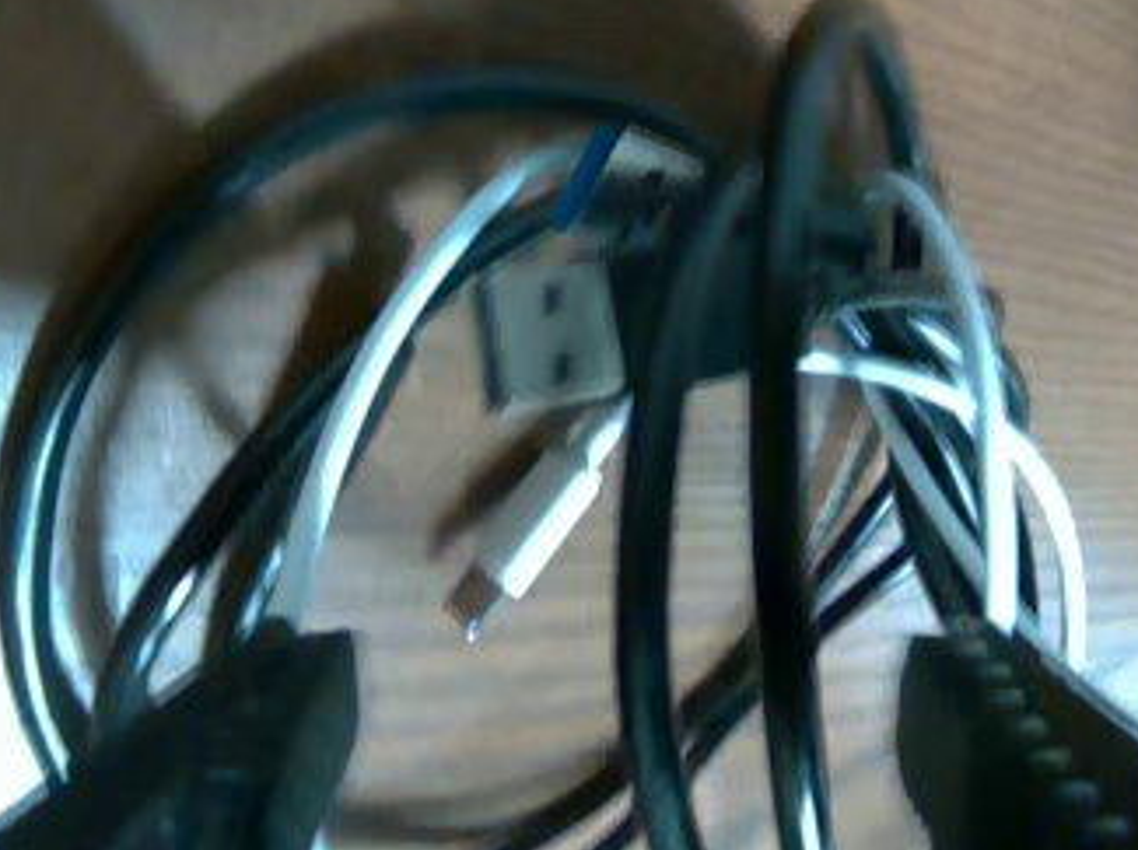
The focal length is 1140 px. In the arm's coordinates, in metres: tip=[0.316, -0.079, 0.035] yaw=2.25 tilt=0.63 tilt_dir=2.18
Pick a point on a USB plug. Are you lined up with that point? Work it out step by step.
USB plug: at (547, 327)
Where the gripper would land, going straight down: (379, 419)
Offset right in the picture ≈ 0.020 m
Offset up in the picture ≈ 0.009 m
Picture right, in the arm's axes = (cos(yaw), sin(yaw)) = (cos(2.25), sin(2.25)) = (-0.628, 0.778)
Picture up, in the arm's axes = (-sin(yaw), cos(yaw)) = (-0.778, -0.628)
Move = offset right * picture right + offset up * picture up = 0.020 * (-0.628, 0.778) + 0.009 * (-0.778, -0.628) = (-0.020, 0.010) m
Target = tip + move = (0.316, -0.079) + (-0.020, 0.010) = (0.296, -0.069) m
Length of the move = sqrt((-0.020)^2 + 0.010^2) = 0.022 m
Lined up (within 0.02 m)? 0.022 >= 0.02, so no
